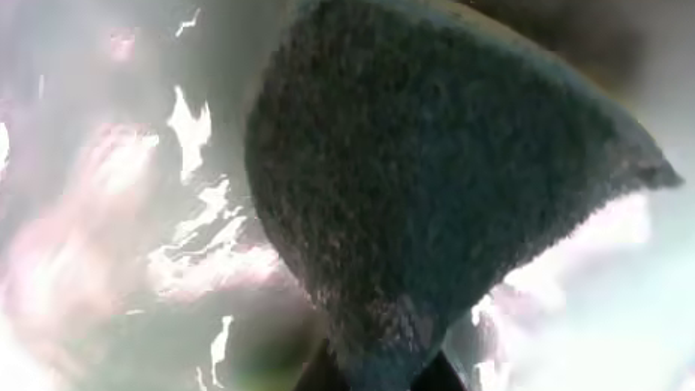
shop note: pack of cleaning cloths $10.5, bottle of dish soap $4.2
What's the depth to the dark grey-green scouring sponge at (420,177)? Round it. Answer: 7 centimeters.
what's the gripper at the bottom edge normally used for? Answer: it's used to grab and hold objects.
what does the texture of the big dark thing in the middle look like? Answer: rough, fuzzy and speckled
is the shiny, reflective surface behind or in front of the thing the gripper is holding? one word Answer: behind
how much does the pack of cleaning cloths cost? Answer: $10.5
